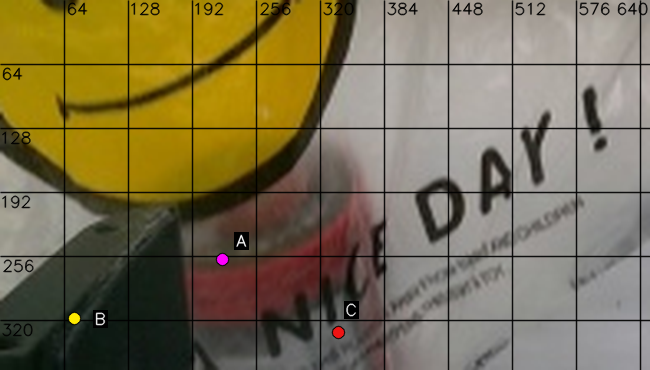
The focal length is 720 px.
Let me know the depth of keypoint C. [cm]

It's roughly 18.6 centimetres from the lens.

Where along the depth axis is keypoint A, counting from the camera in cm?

Close to 17.2 centimetres.

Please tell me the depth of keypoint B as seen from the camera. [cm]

I'd estimate 7.7 centimetres.

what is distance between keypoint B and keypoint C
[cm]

Best guess: 11.6 centimetres.

